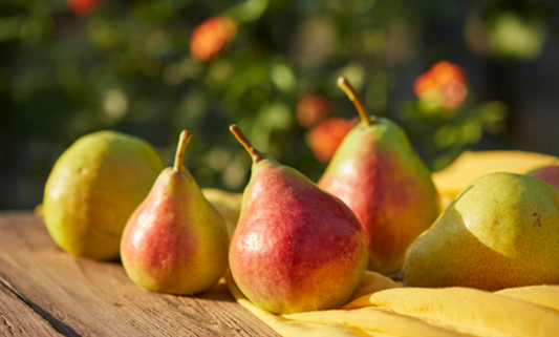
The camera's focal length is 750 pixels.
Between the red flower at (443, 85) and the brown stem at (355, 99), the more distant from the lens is the red flower.
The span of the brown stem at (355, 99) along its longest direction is 3.1 centimetres.
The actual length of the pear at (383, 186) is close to 10.9 centimetres.
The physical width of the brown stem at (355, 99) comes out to 0.5 centimetres.
